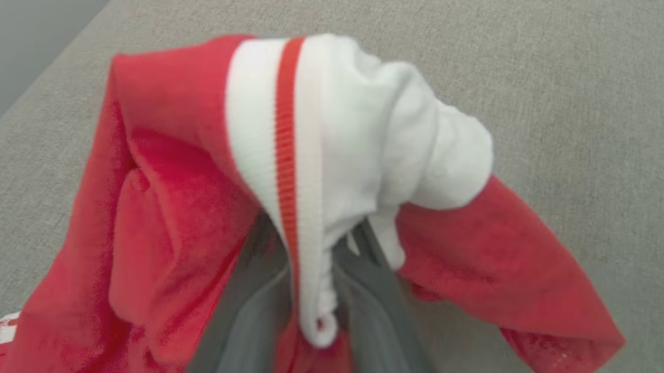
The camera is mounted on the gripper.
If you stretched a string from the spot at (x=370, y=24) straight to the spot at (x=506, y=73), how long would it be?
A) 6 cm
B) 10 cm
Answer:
B
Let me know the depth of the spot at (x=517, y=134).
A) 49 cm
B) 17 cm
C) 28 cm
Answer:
C
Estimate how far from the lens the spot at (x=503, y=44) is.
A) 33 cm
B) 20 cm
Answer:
A
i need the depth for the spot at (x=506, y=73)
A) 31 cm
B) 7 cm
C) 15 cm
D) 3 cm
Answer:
A
